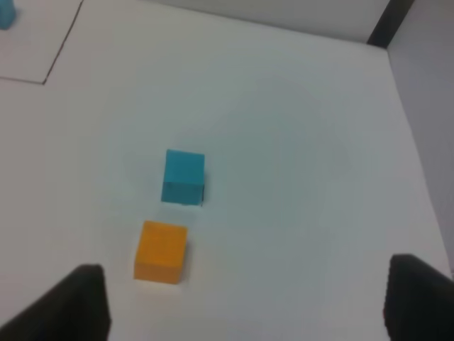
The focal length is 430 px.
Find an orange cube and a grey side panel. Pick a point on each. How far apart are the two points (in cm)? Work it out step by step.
Orange cube: pixel (161, 251), depth: about 37.4 cm
Grey side panel: pixel (425, 85), depth: about 56.8 cm
Difference across the image: about 36.9 cm
Depth difference = 56.8 - 37.4 = 19.4 cm
Straight-line distance = sqrt(difference across the image^2 + depth difference^2) = sqrt(36.9^2 + 19.4^2) = 41.7 cm
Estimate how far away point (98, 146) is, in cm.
47.7
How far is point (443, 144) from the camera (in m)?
0.514
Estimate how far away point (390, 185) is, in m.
0.518
